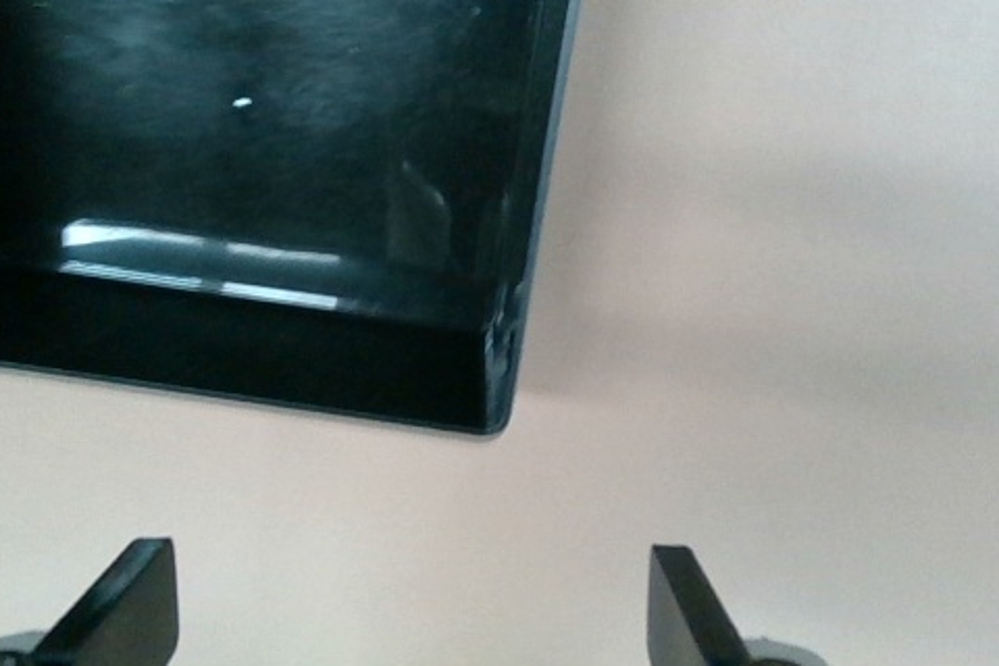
remaining end effector advance to the tray at pixel (240,123):
28.9 centimeters.
gripper lateral delta to the tray at pixel (240,123):
Left 11.3 centimeters.
the tray at pixel (240,123) vertical alignment error from the gripper's centerline, hand camera:
Up 10.8 centimeters.
